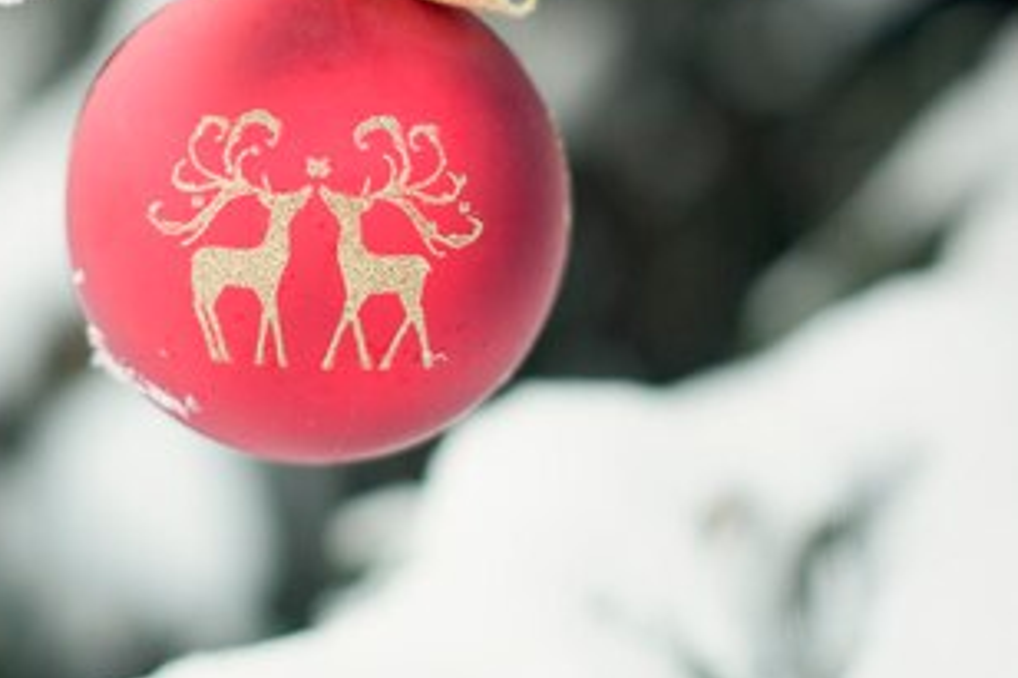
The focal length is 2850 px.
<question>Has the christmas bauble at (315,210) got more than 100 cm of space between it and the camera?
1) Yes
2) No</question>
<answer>2</answer>
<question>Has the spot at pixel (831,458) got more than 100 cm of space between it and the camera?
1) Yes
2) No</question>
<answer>2</answer>
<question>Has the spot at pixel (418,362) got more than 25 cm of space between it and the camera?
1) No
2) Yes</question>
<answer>2</answer>
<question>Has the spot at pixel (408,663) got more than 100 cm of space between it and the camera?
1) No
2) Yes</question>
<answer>1</answer>
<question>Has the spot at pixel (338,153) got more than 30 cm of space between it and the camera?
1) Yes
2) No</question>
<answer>1</answer>
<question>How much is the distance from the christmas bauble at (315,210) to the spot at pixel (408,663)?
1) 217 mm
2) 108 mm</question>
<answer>1</answer>
